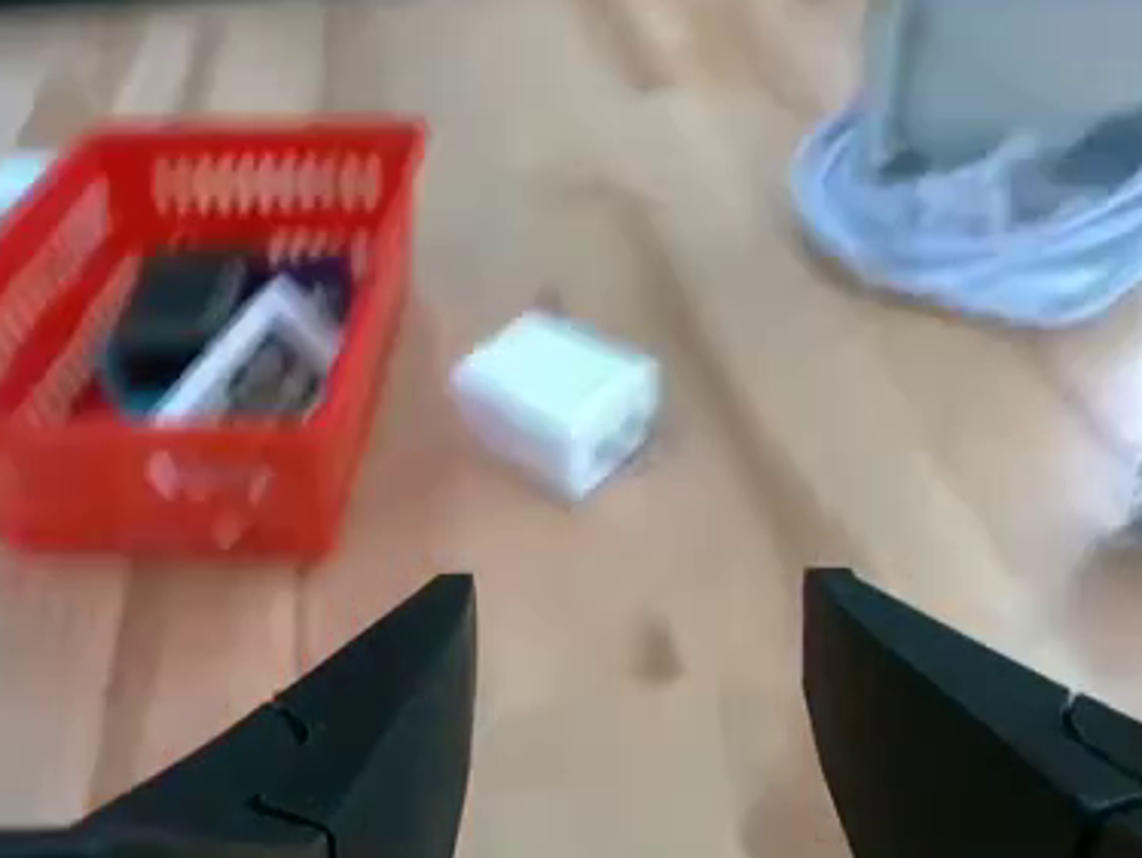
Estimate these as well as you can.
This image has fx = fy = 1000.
- Estimate the white block's real width, not how big it looks in the image. Use inches.
- 2 inches
- Distance of the white block from the lens, in inches?
- 10 inches
